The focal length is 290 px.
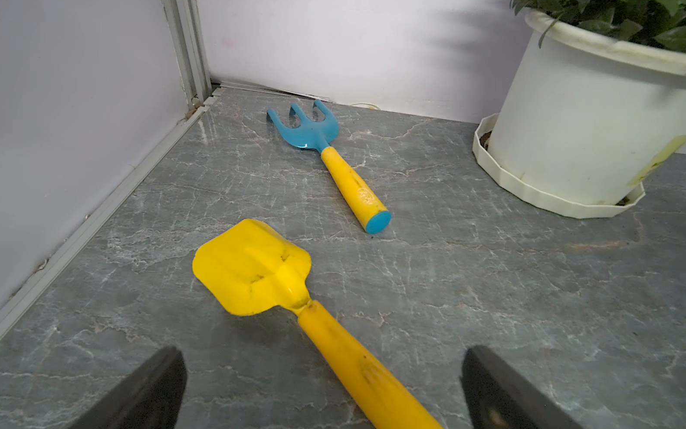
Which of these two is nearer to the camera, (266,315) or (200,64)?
(266,315)

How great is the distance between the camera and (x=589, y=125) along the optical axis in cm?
24.8

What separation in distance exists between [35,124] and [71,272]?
0.13 m

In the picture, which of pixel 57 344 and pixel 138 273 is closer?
pixel 57 344

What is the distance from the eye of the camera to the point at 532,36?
262mm

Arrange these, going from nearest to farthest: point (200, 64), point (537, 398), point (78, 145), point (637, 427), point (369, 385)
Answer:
point (537, 398)
point (369, 385)
point (637, 427)
point (78, 145)
point (200, 64)

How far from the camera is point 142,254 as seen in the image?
8.66 inches

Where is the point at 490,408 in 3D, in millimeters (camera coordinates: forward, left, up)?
(89, -41, -50)

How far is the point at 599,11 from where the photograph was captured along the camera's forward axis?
0.710 feet

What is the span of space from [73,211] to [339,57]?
0.36m

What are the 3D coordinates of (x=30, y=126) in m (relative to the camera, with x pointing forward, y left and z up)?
(0.220, 0.265, 0.069)

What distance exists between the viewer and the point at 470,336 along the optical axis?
0.21 meters

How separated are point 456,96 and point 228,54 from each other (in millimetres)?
335

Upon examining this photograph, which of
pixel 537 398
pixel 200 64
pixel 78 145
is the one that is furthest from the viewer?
pixel 200 64

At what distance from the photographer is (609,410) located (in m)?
0.20

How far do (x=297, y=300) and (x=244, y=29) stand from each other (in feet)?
1.21

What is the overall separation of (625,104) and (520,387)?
0.25 metres

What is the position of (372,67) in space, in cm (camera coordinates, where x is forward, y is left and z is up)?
(40.2, -3.9, 19.3)

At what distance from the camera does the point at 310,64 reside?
0.41 metres

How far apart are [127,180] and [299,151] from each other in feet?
0.58

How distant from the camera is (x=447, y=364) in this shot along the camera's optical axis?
0.20m

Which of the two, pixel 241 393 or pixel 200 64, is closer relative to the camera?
pixel 241 393

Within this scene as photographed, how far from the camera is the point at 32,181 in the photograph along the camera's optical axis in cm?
22.9
